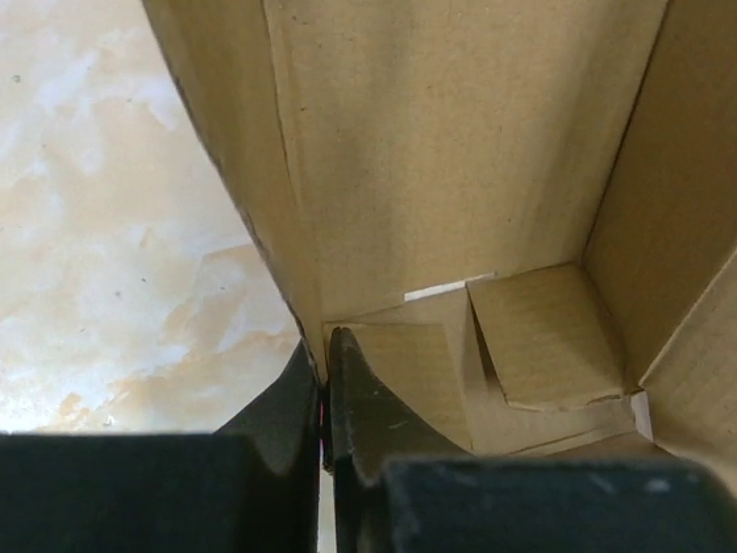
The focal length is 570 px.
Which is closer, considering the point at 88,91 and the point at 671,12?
the point at 671,12

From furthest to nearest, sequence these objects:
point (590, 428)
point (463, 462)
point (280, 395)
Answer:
1. point (590, 428)
2. point (280, 395)
3. point (463, 462)

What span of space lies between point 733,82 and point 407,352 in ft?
0.340

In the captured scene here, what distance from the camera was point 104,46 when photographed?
0.553ft

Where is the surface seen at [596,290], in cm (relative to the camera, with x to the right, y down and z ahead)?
(7.1, 0.4, 18.3)

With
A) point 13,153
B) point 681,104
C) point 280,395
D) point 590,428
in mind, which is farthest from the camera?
point 590,428

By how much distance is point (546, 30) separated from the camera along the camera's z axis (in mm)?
118

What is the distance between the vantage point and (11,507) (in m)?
0.031

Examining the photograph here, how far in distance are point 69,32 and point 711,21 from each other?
6.67 inches

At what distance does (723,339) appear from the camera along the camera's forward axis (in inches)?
5.51

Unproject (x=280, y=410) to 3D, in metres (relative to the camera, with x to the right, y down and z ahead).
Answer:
(-0.014, 0.022, 0.092)

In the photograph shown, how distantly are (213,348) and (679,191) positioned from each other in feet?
0.419

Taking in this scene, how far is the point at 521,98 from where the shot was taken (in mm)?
130

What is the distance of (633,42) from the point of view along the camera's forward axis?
12.4 centimetres

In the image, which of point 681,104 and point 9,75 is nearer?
point 681,104

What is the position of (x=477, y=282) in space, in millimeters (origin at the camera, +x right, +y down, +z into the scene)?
(33, 2, 180)

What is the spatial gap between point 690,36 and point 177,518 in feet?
0.428

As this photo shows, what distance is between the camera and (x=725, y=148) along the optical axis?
120mm

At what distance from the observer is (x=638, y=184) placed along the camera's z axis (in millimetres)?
147

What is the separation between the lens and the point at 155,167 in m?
0.167

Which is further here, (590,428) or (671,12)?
(590,428)

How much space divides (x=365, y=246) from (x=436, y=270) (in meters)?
0.028

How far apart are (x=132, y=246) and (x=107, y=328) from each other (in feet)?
0.082
